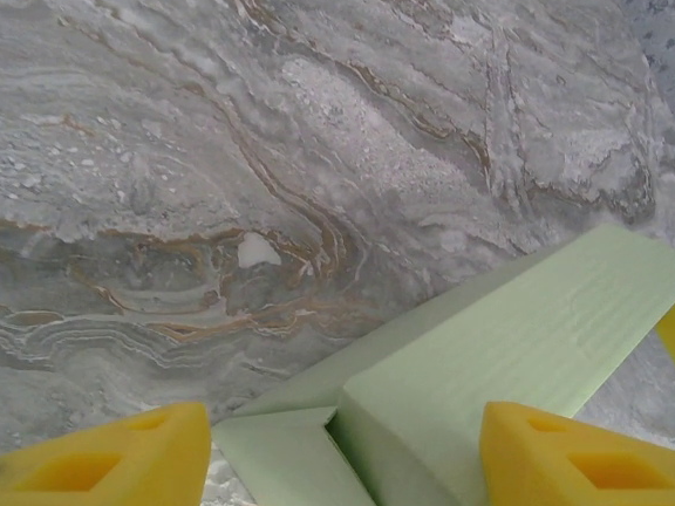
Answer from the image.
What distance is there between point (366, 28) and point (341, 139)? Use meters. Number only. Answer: 0.102
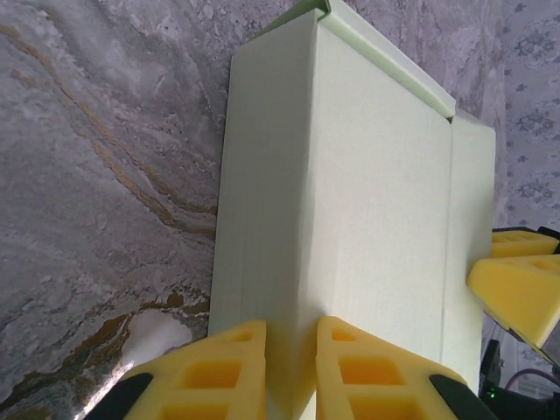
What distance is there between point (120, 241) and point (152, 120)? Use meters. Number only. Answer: 0.035
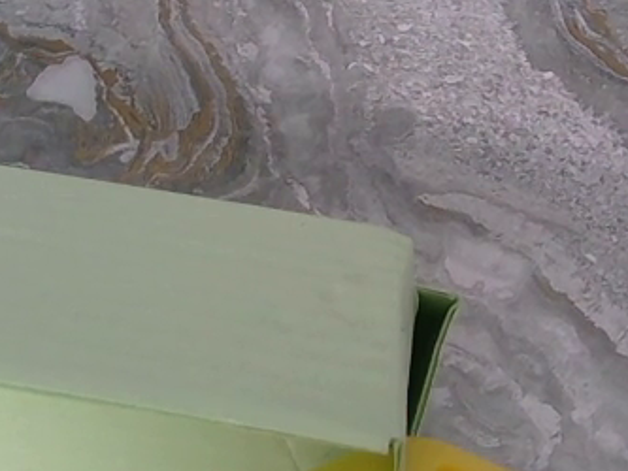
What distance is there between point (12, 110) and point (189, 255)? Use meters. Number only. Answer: 0.156
